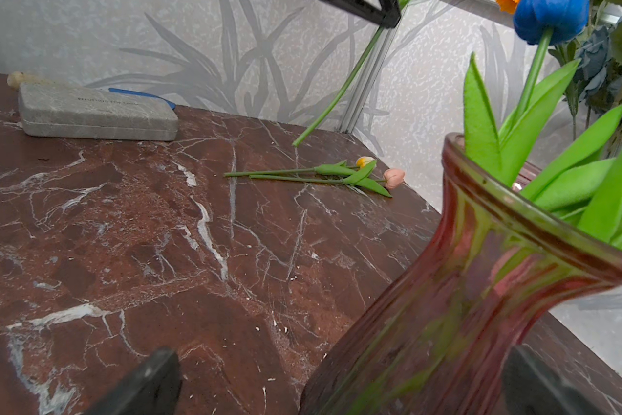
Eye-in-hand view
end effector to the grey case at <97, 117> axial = 0.328 m
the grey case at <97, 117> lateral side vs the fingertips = Left
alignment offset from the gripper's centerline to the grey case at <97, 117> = Left: 0.287 m / down: 0.035 m
